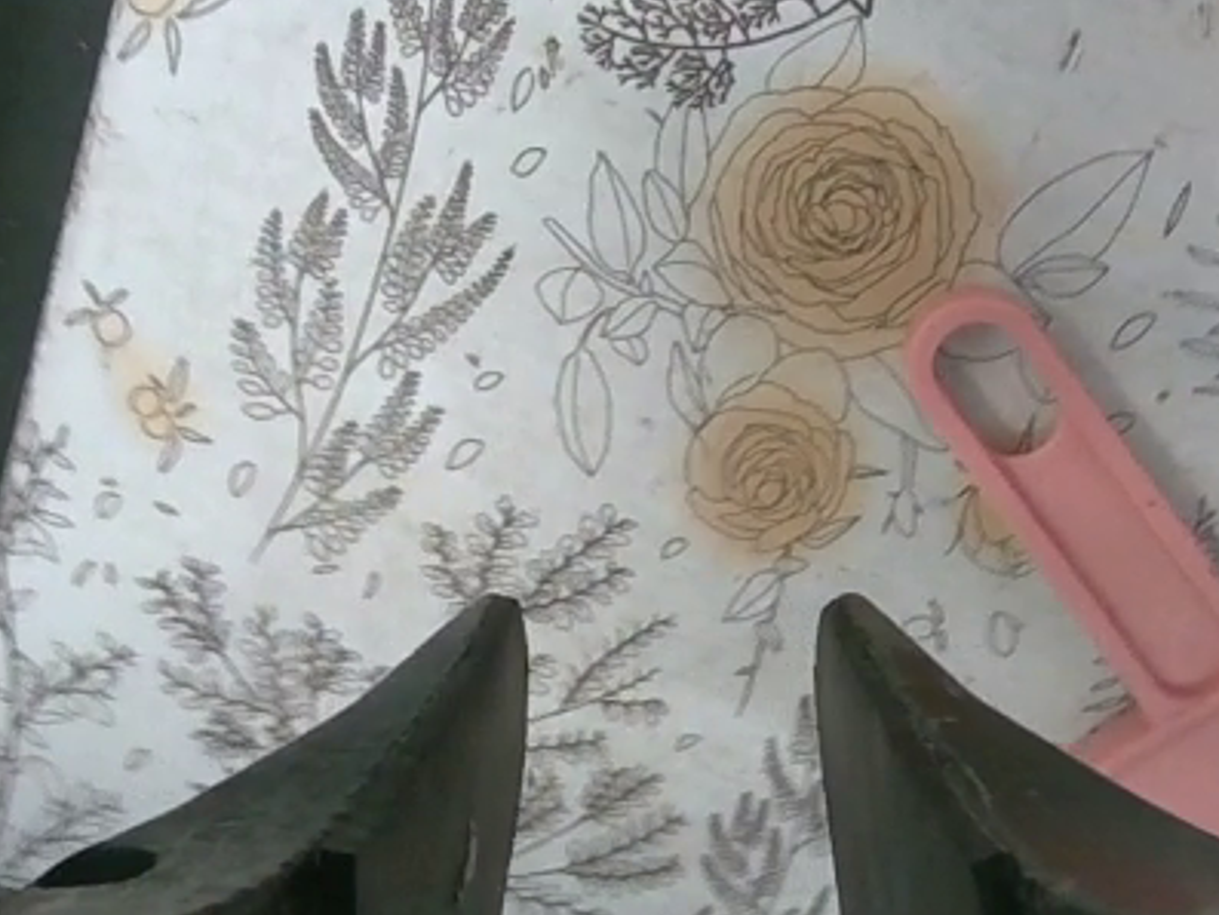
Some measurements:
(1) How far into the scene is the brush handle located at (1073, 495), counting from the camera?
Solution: 8.2 in.
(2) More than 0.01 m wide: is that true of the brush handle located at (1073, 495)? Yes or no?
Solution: Yes
